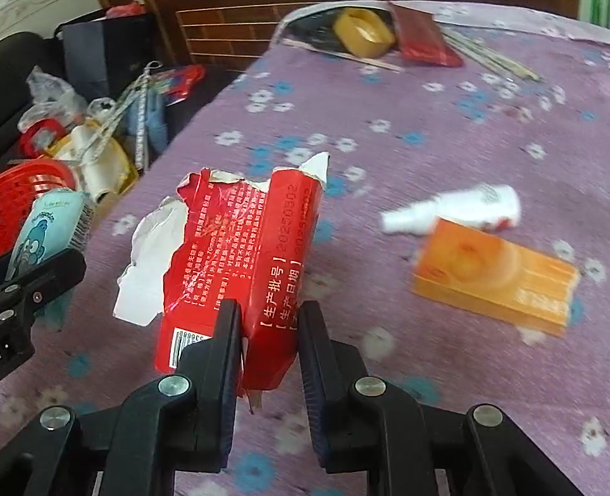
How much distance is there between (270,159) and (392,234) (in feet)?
0.464

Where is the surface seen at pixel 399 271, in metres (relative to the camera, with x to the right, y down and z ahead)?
(0.062, 0.016, 0.248)

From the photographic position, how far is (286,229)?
0.115 metres

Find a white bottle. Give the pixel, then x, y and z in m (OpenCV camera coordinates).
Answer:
(461, 208), at (0.104, -0.024, 0.240)

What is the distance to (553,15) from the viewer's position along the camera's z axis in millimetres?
466

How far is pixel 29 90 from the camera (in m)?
0.920

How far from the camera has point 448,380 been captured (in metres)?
0.195

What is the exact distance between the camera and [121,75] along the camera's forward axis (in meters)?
1.020

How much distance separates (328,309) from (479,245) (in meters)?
0.100

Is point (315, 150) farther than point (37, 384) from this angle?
Yes

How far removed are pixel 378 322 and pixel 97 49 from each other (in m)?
1.128

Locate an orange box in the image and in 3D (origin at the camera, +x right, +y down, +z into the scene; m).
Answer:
(492,286), at (0.107, 0.023, 0.202)

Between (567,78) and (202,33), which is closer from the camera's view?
(567,78)

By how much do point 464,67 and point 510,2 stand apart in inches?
16.50

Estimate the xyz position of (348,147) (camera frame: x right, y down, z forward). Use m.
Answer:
(0.040, -0.089, 0.339)

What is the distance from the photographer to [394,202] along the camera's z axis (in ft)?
0.939

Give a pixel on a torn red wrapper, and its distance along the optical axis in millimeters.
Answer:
(245, 260), 118 millimeters

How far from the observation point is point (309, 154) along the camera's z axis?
341mm

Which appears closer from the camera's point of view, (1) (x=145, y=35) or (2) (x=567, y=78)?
(2) (x=567, y=78)

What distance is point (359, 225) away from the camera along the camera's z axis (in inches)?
10.92
